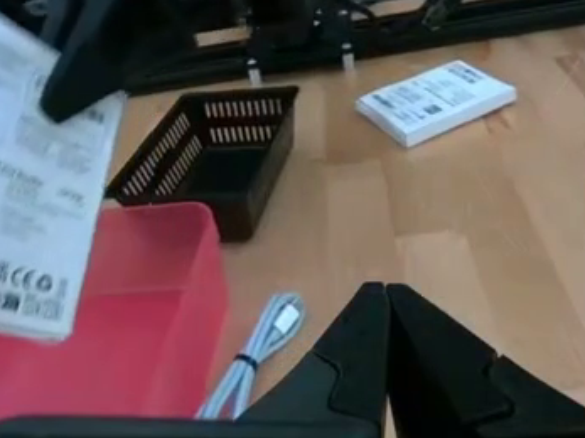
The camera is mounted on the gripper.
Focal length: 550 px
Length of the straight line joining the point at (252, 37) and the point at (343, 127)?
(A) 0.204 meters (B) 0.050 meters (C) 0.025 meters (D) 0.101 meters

A

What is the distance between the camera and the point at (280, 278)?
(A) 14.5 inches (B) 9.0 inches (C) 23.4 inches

A

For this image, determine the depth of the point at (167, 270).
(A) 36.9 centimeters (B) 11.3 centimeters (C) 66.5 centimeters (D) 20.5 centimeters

A

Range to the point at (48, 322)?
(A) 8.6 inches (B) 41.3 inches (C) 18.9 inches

A

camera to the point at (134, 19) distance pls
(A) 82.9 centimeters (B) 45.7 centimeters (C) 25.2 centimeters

C

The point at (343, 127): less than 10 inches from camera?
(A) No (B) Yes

A

